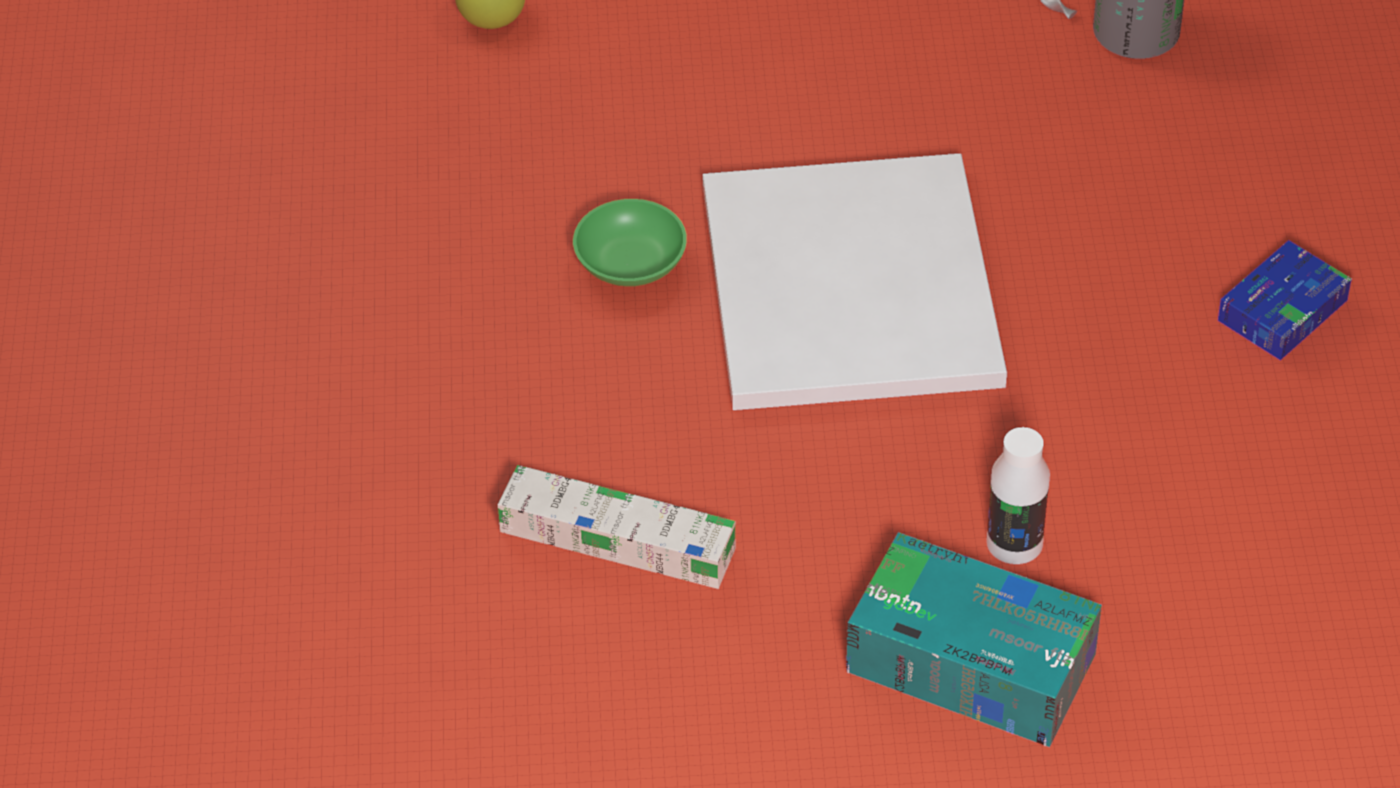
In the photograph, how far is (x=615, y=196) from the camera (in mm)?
2911

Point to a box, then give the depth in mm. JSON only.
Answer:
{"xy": [851, 282], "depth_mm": 2810}

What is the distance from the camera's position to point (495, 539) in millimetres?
2659

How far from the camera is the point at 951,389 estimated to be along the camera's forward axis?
2.751 m

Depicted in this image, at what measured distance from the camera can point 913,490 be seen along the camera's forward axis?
268.5 cm

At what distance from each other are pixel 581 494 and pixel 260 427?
293 millimetres

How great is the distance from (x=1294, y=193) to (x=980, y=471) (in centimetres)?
42.9

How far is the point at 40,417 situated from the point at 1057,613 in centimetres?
86.7

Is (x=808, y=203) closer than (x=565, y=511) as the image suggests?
No

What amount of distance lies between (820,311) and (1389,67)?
611mm

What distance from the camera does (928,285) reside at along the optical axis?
2806 millimetres

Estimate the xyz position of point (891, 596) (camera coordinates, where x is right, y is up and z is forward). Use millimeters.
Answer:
(147, -155, 2533)

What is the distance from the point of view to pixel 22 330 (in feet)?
9.244

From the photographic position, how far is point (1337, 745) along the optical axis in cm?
251.4

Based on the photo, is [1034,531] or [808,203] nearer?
[1034,531]

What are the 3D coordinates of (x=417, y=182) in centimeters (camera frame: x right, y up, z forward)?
(-25.0, 18.7, 292.7)

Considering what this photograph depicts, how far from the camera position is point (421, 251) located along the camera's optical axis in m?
2.871
